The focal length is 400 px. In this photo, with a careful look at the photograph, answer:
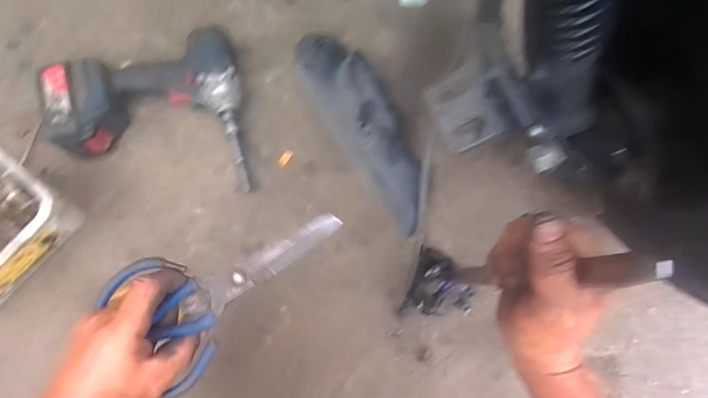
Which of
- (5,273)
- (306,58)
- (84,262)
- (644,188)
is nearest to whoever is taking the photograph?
(644,188)

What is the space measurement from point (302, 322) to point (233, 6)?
0.489 meters

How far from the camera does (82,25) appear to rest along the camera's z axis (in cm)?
61.1

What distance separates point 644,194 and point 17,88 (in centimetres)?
78.6

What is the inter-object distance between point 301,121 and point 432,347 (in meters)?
0.346

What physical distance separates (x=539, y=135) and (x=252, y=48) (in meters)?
0.452

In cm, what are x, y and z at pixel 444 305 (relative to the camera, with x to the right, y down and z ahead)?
(10.5, 12.4, 46.1)

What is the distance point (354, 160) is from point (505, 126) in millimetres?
219

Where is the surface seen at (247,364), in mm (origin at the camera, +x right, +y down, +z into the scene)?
(-124, 193, 463)

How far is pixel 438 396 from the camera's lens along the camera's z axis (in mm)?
466

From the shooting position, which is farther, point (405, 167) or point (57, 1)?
point (57, 1)

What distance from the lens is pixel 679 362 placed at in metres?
0.478

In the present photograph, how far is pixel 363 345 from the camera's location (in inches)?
19.02

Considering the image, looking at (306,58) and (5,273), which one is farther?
(306,58)

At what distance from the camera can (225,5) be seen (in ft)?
2.051

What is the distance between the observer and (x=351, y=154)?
1.737 feet

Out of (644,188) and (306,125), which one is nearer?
(644,188)

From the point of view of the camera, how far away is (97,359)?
0.869 ft

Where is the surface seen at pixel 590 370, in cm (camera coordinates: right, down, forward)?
(28.7, 20.9, 48.1)

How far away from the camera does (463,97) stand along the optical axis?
1.201ft

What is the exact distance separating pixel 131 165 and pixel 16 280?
0.190 meters

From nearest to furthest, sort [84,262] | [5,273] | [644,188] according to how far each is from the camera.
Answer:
[644,188] < [5,273] < [84,262]

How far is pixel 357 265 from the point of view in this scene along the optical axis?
508 mm
